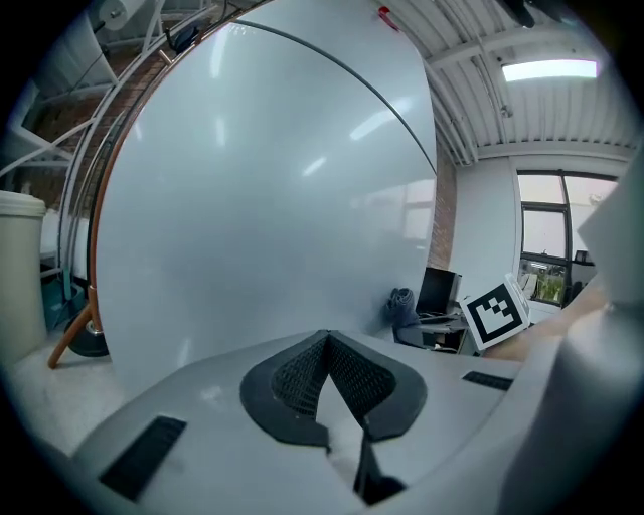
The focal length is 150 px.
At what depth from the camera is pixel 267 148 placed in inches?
4.20

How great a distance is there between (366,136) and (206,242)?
21.1cm

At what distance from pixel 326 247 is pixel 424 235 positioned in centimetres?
26.8

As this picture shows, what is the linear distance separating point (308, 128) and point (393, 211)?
0.532 ft

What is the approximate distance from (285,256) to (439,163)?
2.61 meters

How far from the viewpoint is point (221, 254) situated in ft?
0.32

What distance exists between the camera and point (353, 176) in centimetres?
15.9

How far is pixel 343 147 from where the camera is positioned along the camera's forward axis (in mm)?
146

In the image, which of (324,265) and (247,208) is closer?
(247,208)

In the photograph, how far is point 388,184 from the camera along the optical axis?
0.20 m

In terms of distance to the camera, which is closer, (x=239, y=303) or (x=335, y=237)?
(x=239, y=303)

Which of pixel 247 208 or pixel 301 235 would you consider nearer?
pixel 247 208

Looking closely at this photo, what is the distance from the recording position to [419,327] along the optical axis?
0.678 ft

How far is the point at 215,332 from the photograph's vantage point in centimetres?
10.0

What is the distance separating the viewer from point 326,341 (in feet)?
0.32

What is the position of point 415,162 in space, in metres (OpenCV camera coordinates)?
(0.170, -0.182, 0.241)

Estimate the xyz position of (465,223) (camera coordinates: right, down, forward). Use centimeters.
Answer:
(235.3, -56.4, 202.5)

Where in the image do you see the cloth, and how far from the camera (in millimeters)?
(403, 307), 232 millimeters
